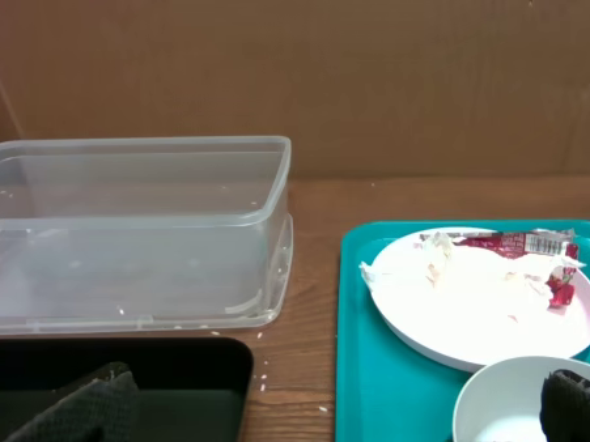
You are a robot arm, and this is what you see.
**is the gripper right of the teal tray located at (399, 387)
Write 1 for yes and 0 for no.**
0

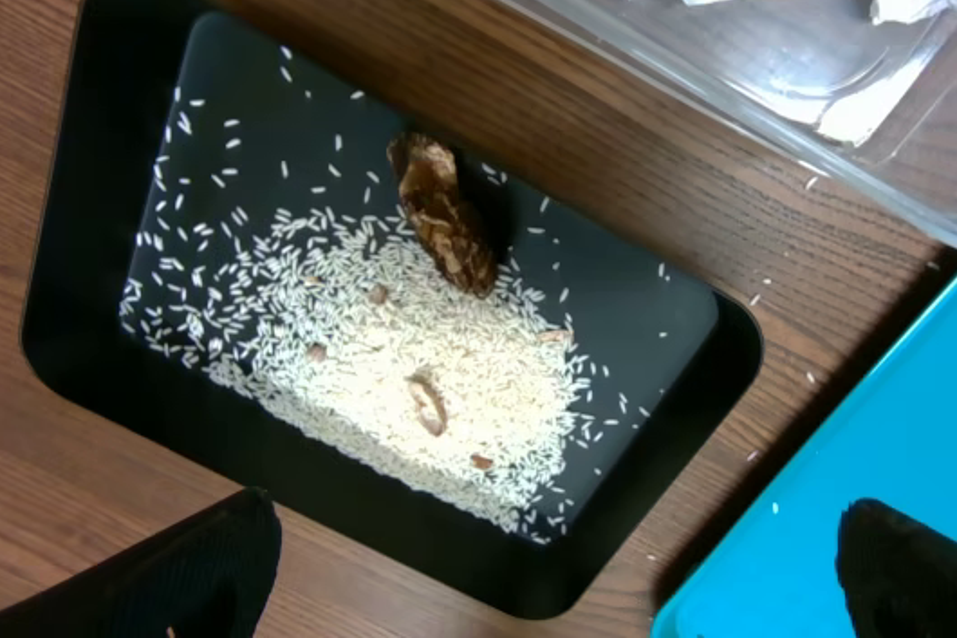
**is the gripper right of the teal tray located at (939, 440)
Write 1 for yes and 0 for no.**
0

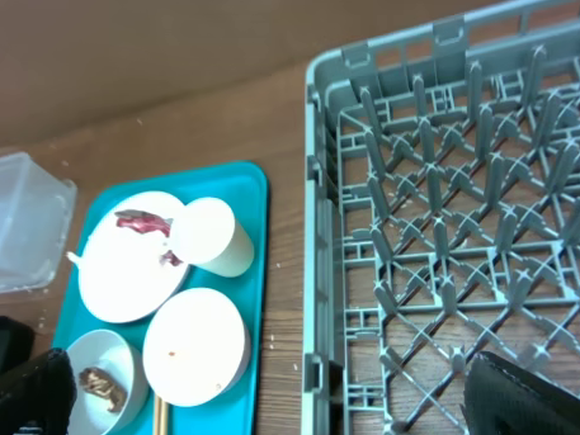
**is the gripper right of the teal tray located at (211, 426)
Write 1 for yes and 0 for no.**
1

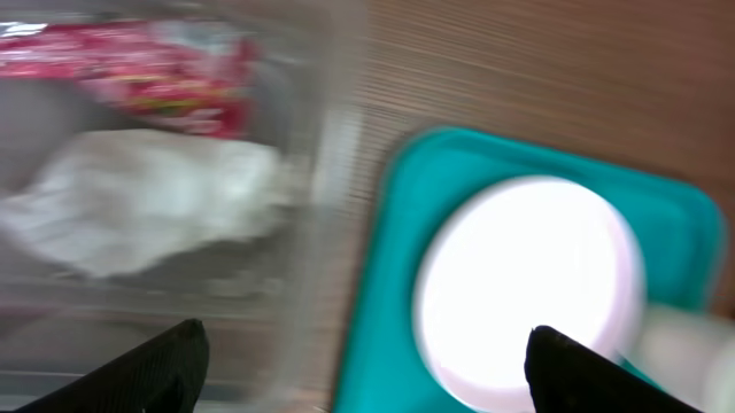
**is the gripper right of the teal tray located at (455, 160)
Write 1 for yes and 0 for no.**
0

